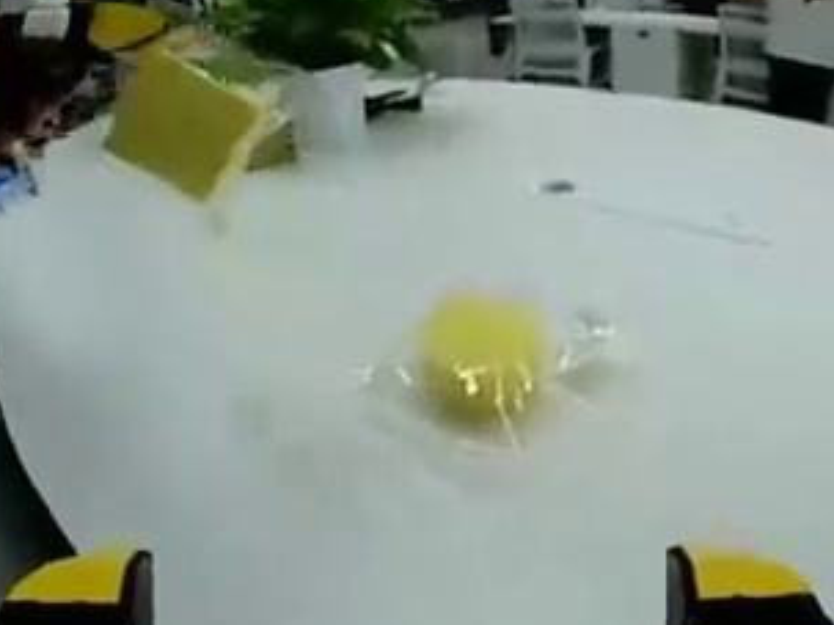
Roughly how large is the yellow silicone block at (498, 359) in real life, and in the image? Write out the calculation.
Real span ≈ 7.4 cm
Edges: (422, 359), (546, 359)
Apparent span = 546 - 422 = 124 px
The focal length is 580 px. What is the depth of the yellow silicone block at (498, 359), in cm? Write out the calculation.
Distance = focal length · real span / apparent span = 580 · 7.4 / 124 = 34.6 cm
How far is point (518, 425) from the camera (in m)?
0.335
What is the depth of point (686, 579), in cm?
8.8
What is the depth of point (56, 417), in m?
0.386
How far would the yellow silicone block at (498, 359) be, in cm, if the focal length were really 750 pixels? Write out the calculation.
Distance = focal length · real span / apparent span = 750 · 7.4 / 124 = 44.8 cm
